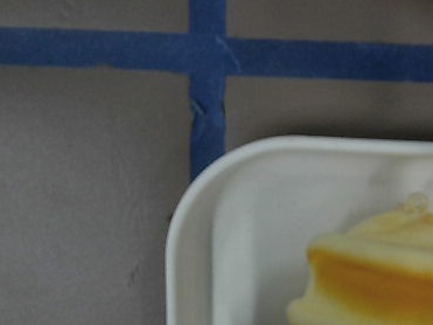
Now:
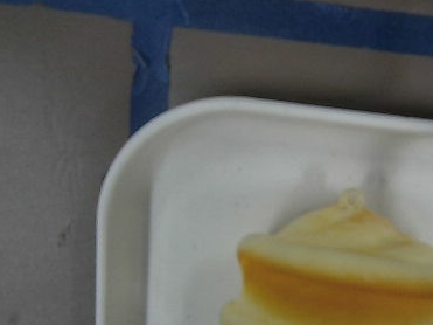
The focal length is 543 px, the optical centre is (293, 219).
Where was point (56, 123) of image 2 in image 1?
[123, 171]
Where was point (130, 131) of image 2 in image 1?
[191, 174]
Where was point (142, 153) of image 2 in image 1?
[205, 194]
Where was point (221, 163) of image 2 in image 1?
[277, 198]
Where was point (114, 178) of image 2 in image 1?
[181, 219]
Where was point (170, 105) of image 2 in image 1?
[228, 148]
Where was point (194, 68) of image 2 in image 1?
[247, 112]
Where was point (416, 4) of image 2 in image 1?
out of view
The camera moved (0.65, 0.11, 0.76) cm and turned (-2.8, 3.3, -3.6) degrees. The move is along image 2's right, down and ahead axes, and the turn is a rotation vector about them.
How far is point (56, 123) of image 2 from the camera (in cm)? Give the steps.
Same point in image 1: (123, 171)
Lens distortion: small
With the camera's turn undone = (123, 171) rotated by (2.8, -3.3, 3.6) degrees = (91, 131)
Disparity in x = 91 - 56 = 35 px
Pixels from centre = 91 - 293 = -202 px
Depth = (focal length × move right - pixels from centre × move ahead) / disparity = (543 × 0.65 - (-202) × 0.76) / 35 = (352.95 - (-153.52)) / 35 = 506.47 / 35 = 14.5 cm
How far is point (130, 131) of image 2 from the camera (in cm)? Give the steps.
Same point in image 1: (191, 174)
Lens distortion: small
With the camera's turn undone = (191, 174) rotated by (2.8, -3.3, 3.6) degrees = (162, 139)
Disparity in x = 162 - 130 = 32 px
Pixels from centre = 162 - 293 = -131 px
Depth = (focal length × move right - pixels from centre × move ahead) / disparity = (543 × 0.65 - (-131) × 0.76) / 32 = (352.95 - (-99.56)) / 32 = 452.51 / 32 = 14.1 cm
